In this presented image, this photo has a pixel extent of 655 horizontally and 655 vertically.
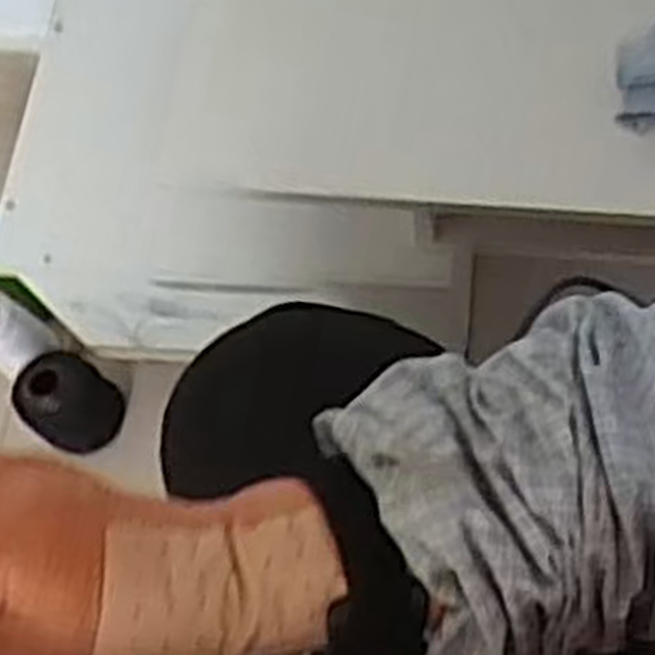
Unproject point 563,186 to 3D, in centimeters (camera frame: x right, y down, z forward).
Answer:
(14.2, -8.5, 66.8)

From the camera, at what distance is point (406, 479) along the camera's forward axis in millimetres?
357

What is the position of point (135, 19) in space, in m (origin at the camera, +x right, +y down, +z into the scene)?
(-0.149, -0.243, 0.910)

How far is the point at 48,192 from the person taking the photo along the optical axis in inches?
34.36

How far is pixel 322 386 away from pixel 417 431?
23.1 cm

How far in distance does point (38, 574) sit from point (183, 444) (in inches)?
9.43

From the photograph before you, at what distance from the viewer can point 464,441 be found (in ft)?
1.21

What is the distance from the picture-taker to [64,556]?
33.9cm

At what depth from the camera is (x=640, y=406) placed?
1.219ft

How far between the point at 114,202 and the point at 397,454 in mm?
560

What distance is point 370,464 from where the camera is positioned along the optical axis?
1.231 feet

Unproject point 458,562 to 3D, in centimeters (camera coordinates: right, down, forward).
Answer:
(4.0, 7.1, 34.6)

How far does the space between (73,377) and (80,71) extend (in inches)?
10.16

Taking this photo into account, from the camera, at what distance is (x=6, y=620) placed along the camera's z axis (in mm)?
338

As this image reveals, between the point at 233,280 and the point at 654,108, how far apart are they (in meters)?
0.34

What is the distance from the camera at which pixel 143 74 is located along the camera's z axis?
2.967 ft

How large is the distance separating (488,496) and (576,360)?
0.192 feet

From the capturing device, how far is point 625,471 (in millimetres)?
358
